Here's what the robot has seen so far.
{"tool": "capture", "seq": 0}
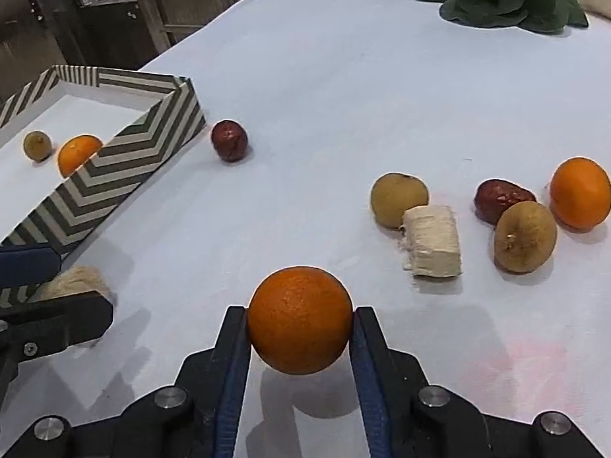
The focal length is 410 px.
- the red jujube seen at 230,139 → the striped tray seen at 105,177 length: 2.9 inches.
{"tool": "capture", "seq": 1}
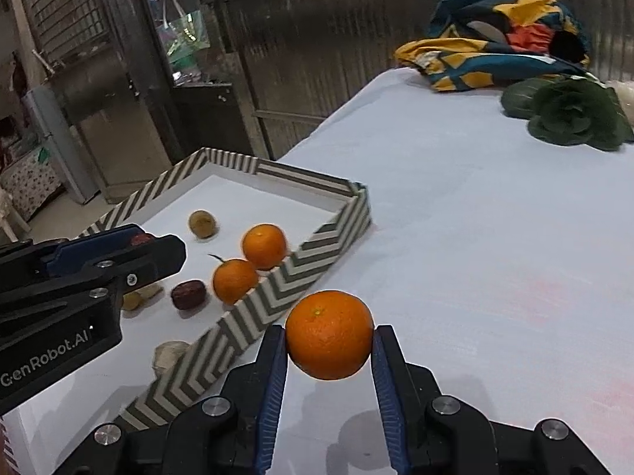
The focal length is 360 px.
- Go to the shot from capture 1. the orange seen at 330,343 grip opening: 1.1 inches.
